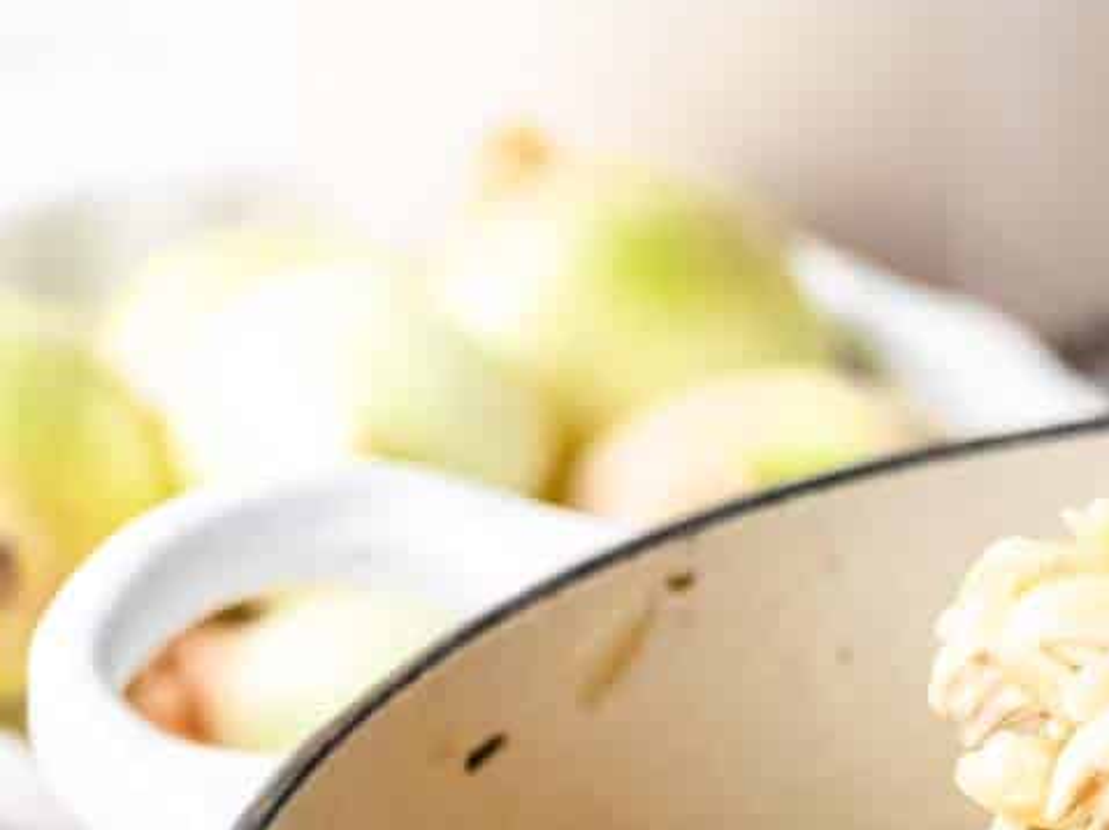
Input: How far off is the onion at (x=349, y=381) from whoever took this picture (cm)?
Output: 111.0
